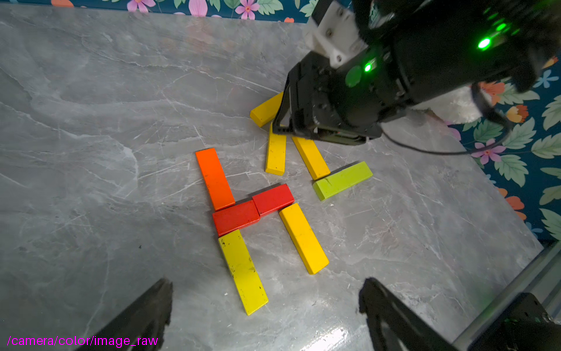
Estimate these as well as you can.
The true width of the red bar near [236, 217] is 3.1 centimeters.
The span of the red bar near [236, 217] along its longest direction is 5.9 centimeters.
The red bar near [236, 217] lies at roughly 26.5 centimeters from the camera.
